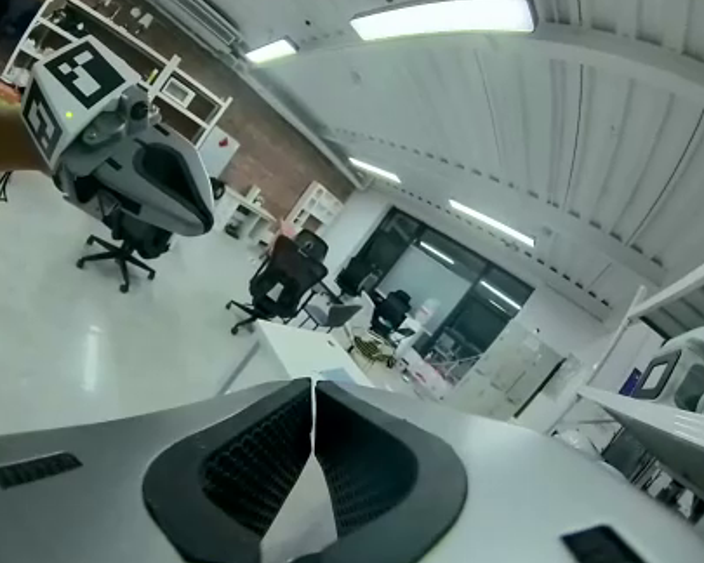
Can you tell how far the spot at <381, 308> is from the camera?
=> Close to 5.11 metres.
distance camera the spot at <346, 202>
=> I'd estimate 6.25 metres.
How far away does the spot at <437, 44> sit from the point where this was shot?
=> Its depth is about 1.47 metres.
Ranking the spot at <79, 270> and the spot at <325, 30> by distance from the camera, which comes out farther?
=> The spot at <325, 30> is farther.
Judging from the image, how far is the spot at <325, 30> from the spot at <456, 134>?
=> 1.73 metres or so.
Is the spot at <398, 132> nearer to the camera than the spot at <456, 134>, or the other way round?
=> The nearer one is the spot at <456, 134>.
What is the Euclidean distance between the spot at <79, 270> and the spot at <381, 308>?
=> Best guess: 4.59 metres.
